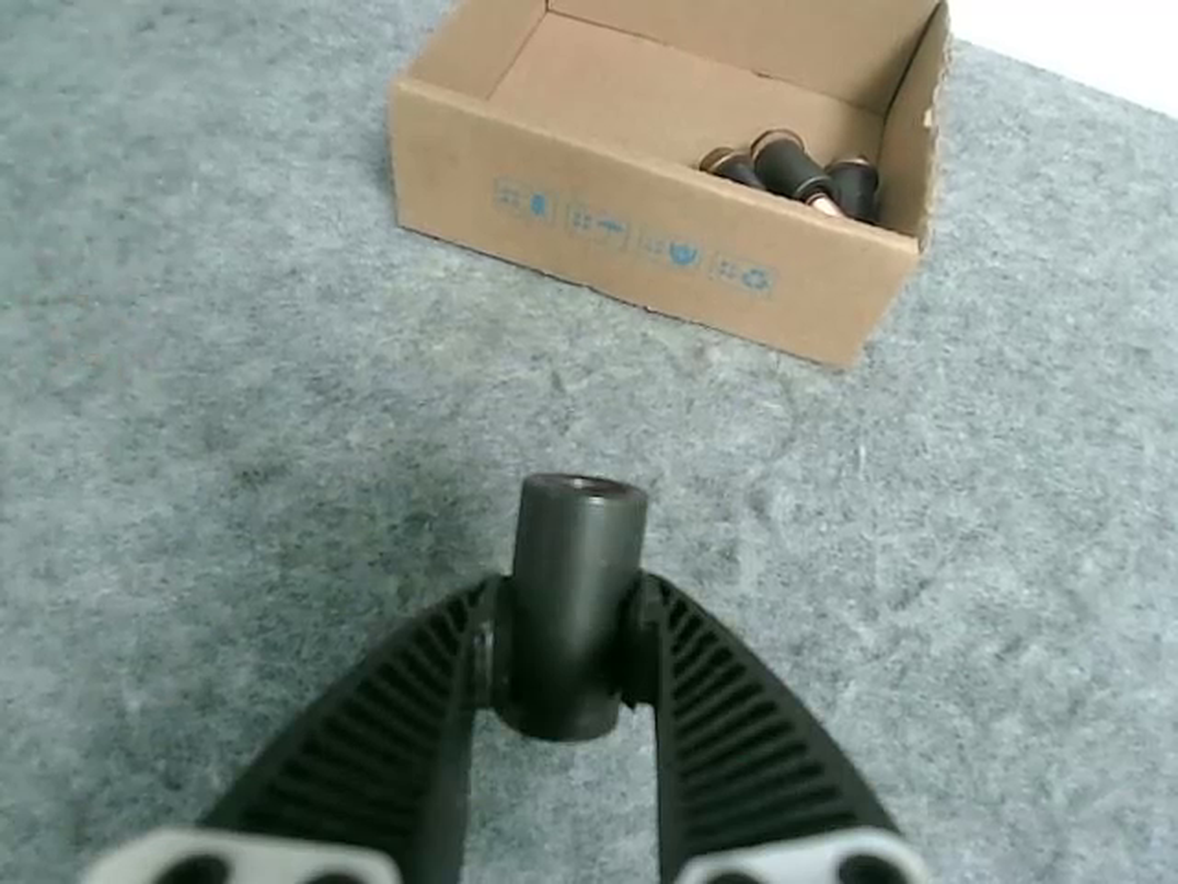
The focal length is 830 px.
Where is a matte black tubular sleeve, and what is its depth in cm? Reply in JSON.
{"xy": [571, 584], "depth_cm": 12.0}
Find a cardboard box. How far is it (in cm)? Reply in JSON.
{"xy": [488, 118], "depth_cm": 22.1}
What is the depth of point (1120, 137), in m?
0.36
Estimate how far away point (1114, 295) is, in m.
0.30
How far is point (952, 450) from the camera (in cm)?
24.7
